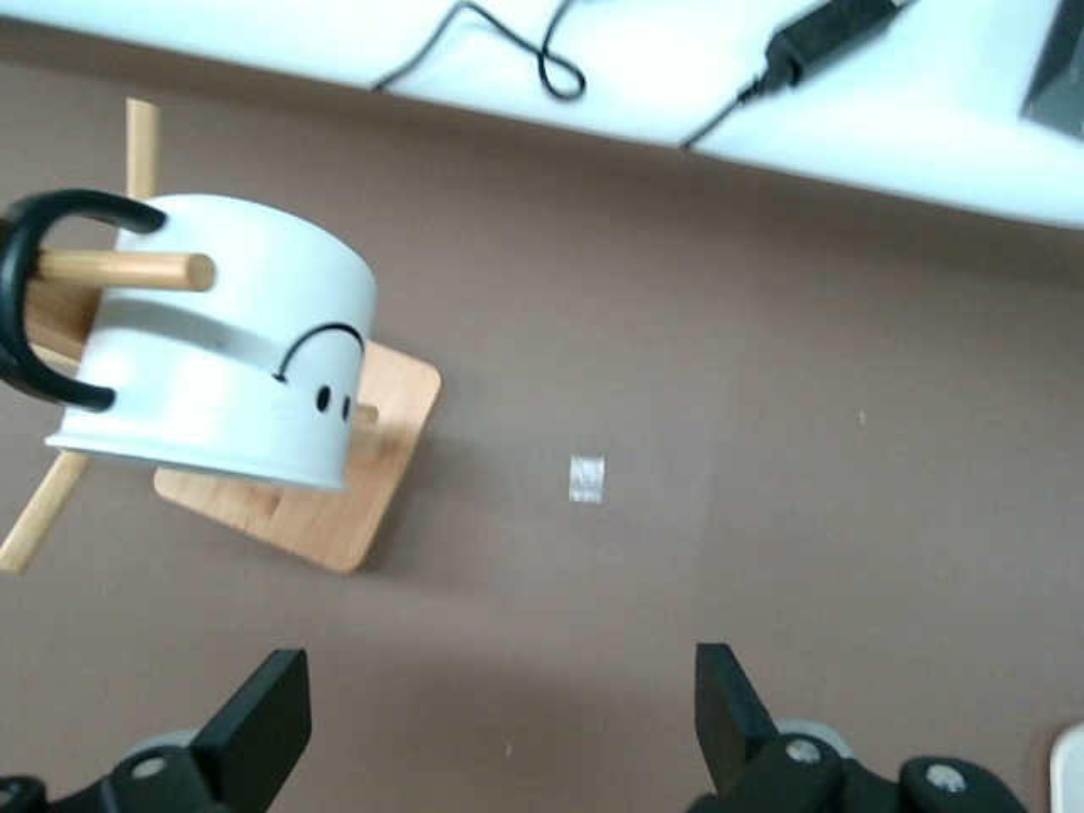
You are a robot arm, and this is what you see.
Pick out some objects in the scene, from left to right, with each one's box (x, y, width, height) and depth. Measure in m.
white mug: [0, 190, 376, 299], 0.203 m
wooden mug rack: [0, 100, 440, 472], 0.483 m
silver tape piece: [569, 456, 36, 47], 0.485 m
black power adapter: [681, 0, 234, 149], 0.538 m

